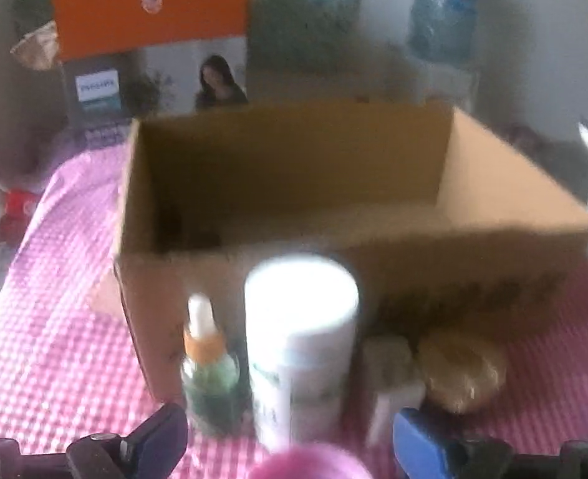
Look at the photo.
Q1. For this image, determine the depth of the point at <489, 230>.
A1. ~23.9 cm.

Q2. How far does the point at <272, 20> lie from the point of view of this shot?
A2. ~153.0 cm.

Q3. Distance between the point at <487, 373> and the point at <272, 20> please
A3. ~155.7 cm.

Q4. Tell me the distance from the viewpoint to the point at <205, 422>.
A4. ~23.5 cm.

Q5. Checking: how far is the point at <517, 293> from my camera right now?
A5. ~28.0 cm.

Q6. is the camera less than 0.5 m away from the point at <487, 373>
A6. Yes.

